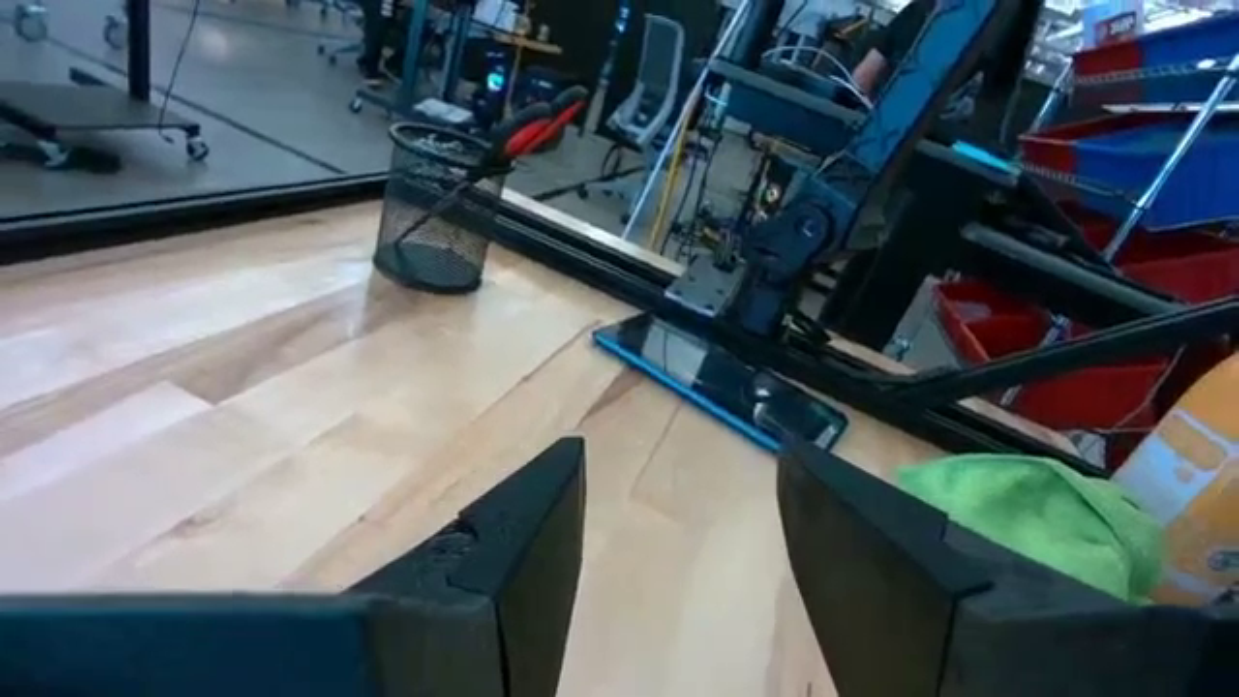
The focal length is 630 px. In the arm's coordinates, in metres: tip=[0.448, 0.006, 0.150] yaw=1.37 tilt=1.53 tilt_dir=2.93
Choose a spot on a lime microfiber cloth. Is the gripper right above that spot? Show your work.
Lime microfiber cloth: pixel (1056, 514)
Spot straight below the gripper: below the picture
Offset right in the picture: about 0.281 m
Offset up in the picture: about 0.203 m
Picture right, in the arm's axes = (cos(yaw), sin(yaw)) = (cos(1.37), sin(1.37)) = (0.199, 0.980)
Picture up, in the arm's axes = (-sin(yaw), cos(yaw)) = (-0.980, 0.199)
Move = offset right * picture right + offset up * picture up = 0.281 * (0.199, 0.980) + 0.203 * (-0.980, 0.199) = (-0.143, 0.316) m
Goal = tip + move = (0.448, 0.006) + (-0.143, 0.316) = (0.305, 0.322) m
Distance to move = sqrt((-0.143)^2 + 0.316^2) = 0.347 m
Lined up (within 0.02 m)? 0.347 >= 0.02, so no
